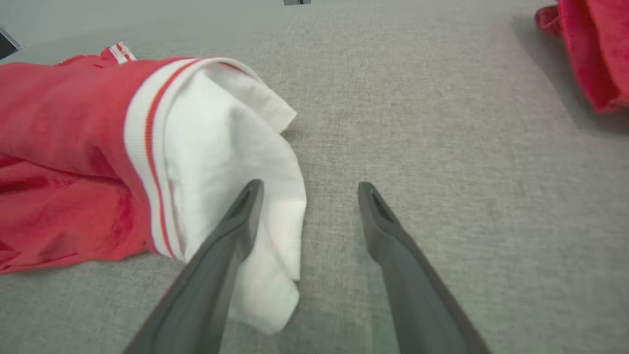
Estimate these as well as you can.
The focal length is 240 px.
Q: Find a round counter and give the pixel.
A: Not visible
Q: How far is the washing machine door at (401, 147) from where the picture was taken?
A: Washing machine door not visible
Q: Could you estimate how far the garment at (64, 162) is from the camera?
A: 11.1 cm
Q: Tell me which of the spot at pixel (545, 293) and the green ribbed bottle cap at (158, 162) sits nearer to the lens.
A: Not visible
